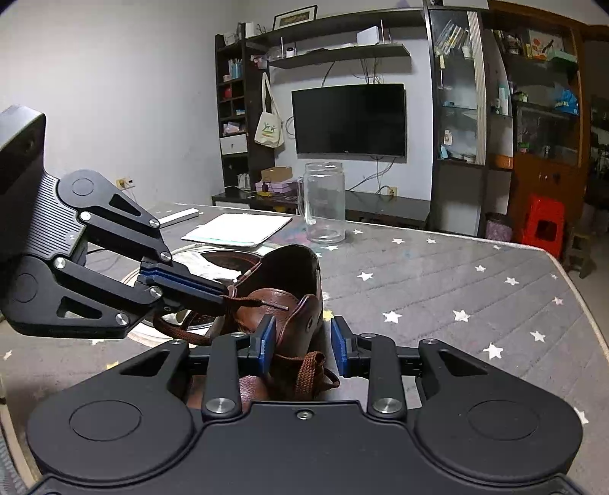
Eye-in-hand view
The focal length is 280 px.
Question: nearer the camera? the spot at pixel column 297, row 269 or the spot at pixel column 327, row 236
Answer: spot at pixel column 297, row 269

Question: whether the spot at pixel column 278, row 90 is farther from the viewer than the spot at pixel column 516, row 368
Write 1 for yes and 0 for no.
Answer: 1

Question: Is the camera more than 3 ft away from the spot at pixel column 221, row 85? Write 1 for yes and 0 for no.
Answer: 1

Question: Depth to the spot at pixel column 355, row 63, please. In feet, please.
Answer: 7

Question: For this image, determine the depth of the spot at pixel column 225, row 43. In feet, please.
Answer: 7

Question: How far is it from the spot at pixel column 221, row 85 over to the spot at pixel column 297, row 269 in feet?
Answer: 9

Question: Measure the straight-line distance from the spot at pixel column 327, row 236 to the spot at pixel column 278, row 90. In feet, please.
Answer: 8

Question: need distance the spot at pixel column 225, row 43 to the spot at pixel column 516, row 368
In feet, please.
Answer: 10

